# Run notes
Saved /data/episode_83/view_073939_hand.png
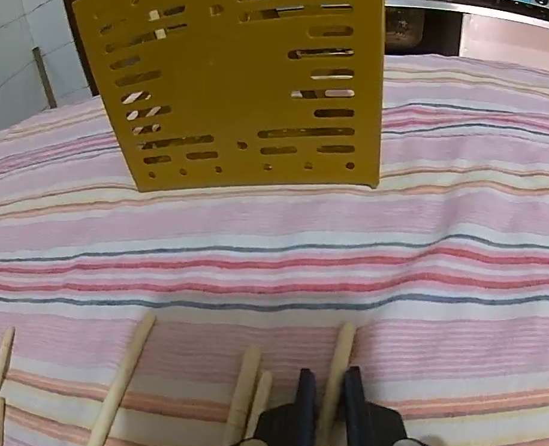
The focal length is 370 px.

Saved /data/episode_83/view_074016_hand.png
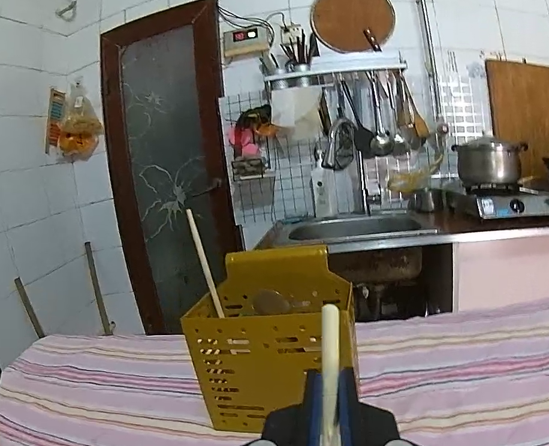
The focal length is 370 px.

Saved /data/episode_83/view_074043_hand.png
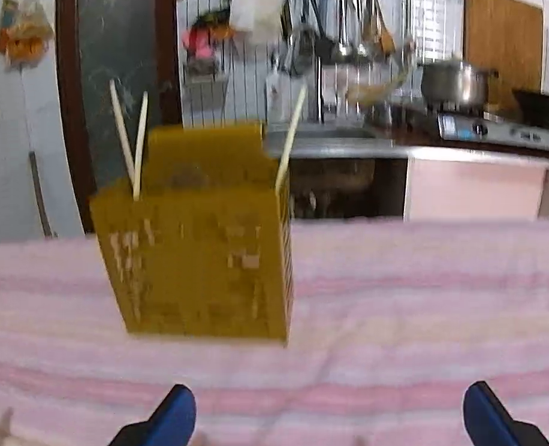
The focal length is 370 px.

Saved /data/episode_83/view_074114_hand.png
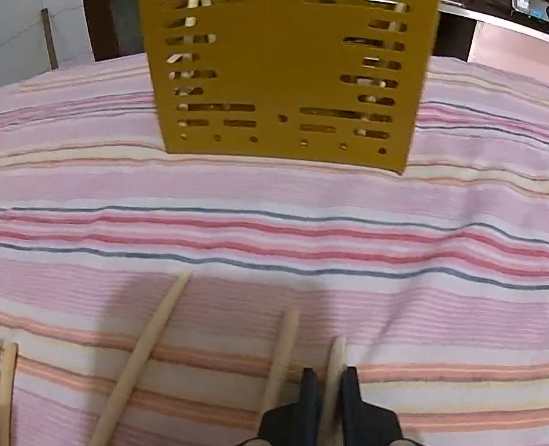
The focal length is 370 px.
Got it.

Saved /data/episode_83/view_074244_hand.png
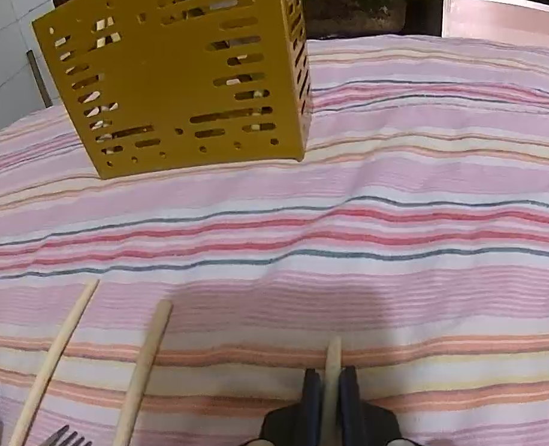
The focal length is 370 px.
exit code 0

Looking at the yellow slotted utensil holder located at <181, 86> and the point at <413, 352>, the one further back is the yellow slotted utensil holder located at <181, 86>.
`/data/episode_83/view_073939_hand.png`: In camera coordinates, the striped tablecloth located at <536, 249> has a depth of 142 mm.
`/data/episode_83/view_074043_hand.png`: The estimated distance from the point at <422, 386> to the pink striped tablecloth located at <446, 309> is 101 mm.
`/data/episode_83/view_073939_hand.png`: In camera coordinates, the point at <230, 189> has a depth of 212 mm.
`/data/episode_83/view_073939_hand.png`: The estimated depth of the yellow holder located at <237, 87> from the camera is 174 mm.
